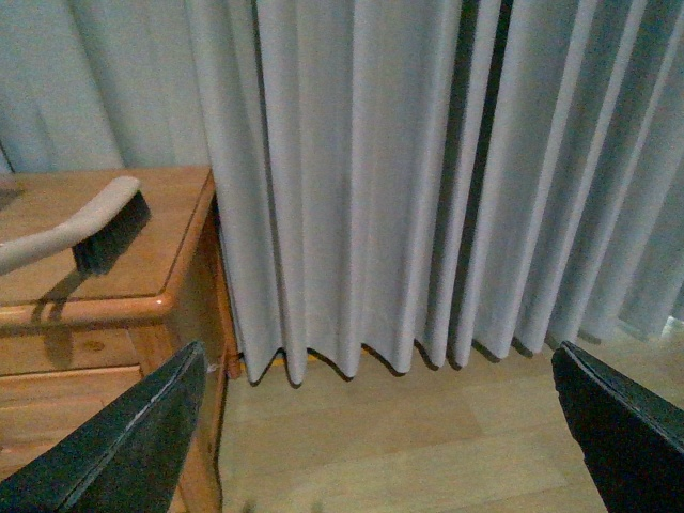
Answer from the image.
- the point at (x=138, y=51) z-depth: 68 cm.
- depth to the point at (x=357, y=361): 97 cm.
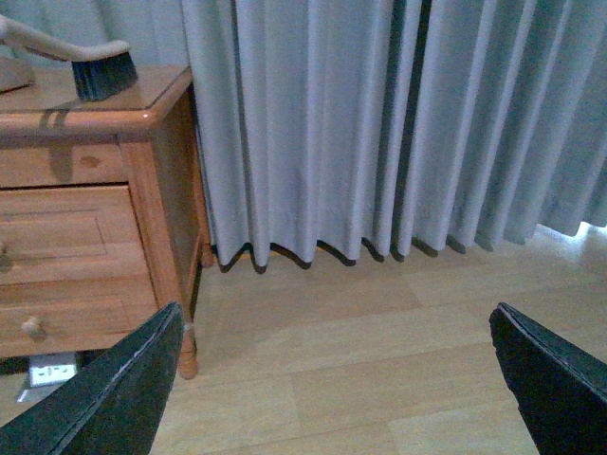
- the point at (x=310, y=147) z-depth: 82 cm.
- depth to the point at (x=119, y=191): 51 cm.
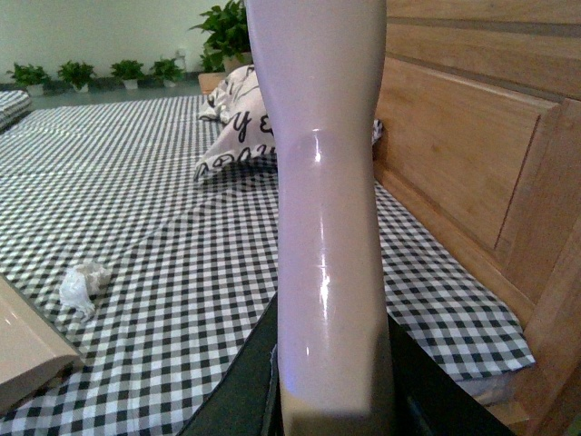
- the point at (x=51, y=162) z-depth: 88 cm.
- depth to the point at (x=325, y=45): 9 cm.
